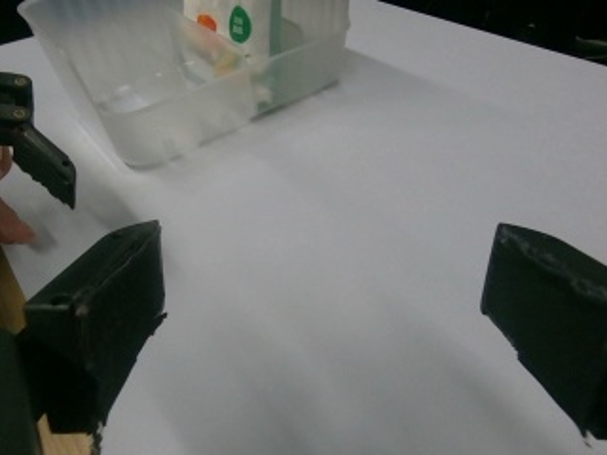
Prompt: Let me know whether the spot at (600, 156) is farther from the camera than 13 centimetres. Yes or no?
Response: yes

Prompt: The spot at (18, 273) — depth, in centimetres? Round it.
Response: 24 centimetres

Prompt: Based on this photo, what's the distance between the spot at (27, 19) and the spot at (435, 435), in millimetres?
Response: 368 millimetres

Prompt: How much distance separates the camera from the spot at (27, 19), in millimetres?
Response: 288 millimetres

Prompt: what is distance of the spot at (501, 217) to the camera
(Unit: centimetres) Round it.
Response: 26 centimetres

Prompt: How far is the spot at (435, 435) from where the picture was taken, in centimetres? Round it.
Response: 18 centimetres

